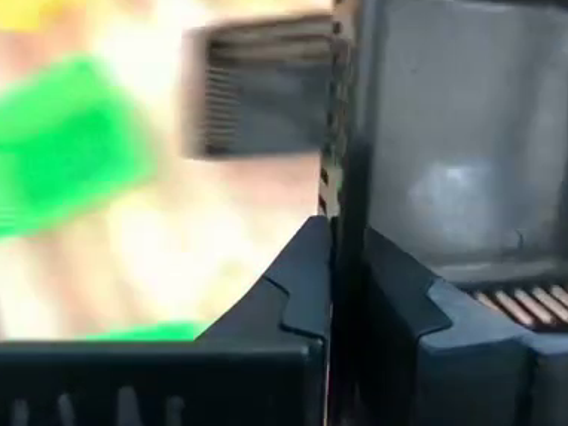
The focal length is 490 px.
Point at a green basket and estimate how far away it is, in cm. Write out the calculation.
Location: (48, 149)
Edges: (10, 93), (69, 215)
Apparent span = √((69 - 10)² + (215 - 93)²) = 136 px
Real span ≈ 11.8 cm
Depth = focal length × real span / apparent span = 490 × 11.8 / 136 = 42.5 cm
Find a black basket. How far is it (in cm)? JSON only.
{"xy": [476, 207], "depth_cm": 20.1}
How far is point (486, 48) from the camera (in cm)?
19.0
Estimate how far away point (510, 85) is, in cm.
19.7
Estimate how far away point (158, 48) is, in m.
0.453
